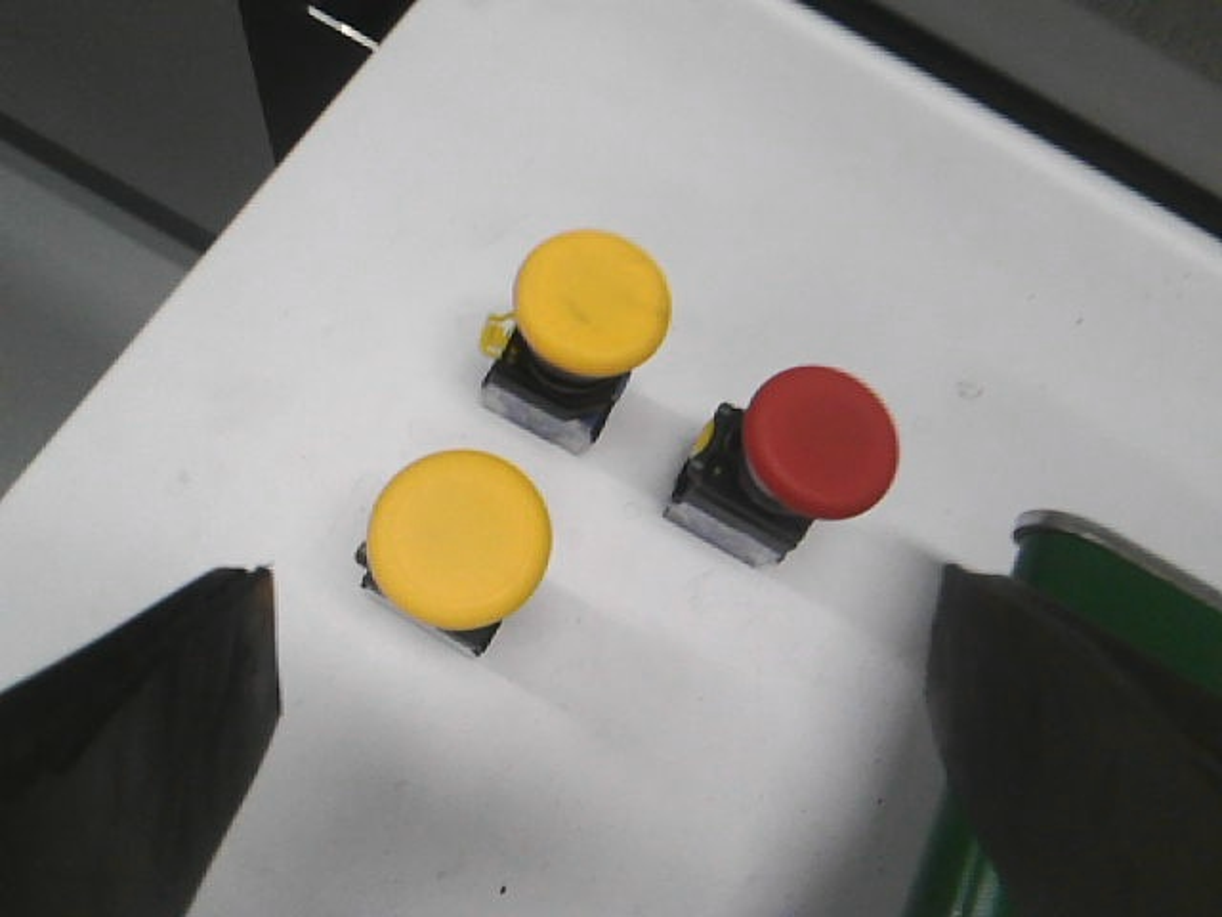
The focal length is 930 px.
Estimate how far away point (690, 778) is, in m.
0.261
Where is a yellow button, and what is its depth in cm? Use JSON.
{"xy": [461, 526], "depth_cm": 19.6}
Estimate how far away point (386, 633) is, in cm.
25.8
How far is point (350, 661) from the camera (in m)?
0.253
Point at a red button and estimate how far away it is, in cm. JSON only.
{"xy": [821, 440], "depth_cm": 22.0}
